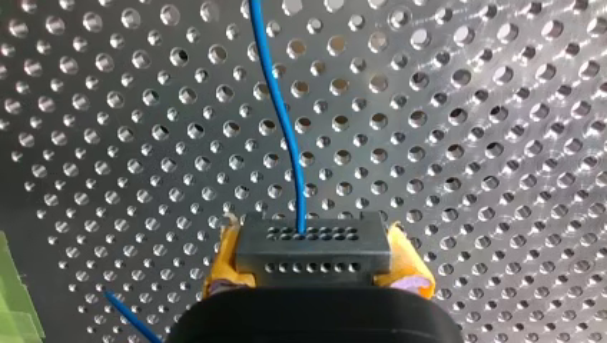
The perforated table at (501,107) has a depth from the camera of 8.8 inches.
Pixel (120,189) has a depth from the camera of 10.3 inches.
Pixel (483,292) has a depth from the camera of 11.0 inches.
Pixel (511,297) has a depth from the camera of 10.9 inches.
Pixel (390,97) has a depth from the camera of 8.8 inches.
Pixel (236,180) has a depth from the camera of 9.9 inches.
